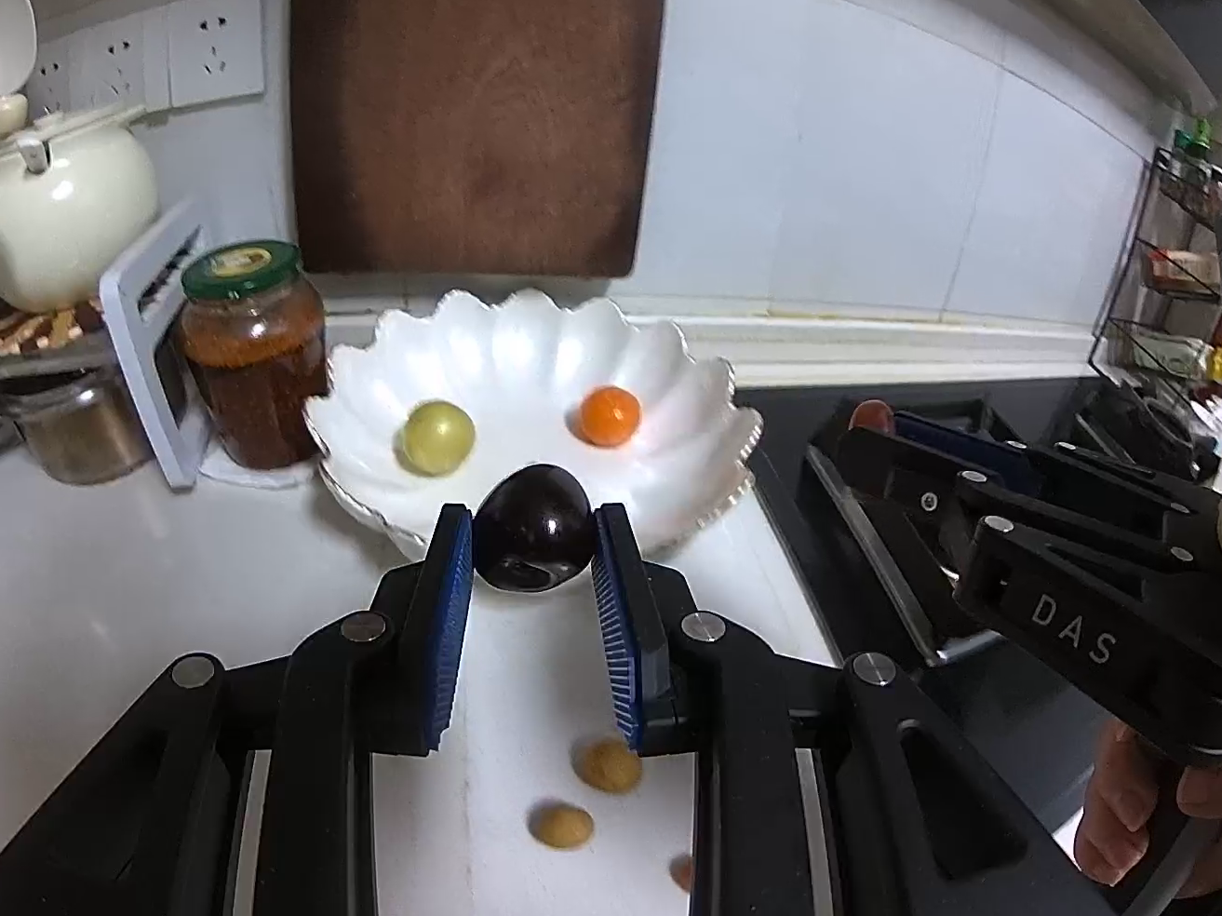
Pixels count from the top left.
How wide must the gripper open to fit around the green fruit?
approximately 0.045 m
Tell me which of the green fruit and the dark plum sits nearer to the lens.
the dark plum
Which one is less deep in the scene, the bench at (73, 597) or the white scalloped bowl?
the bench
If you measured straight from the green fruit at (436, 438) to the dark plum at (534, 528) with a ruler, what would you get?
approximately 0.243 m
